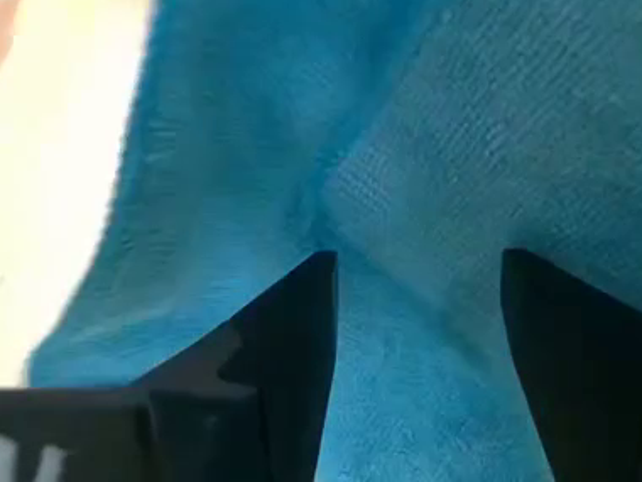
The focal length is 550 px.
[request] I'm teleoperating. How do I nudge the gripper in its own frame to get to the light blue towel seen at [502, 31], in cm?
[reply] right: 1.3, up: 4.6, forward: 0.6
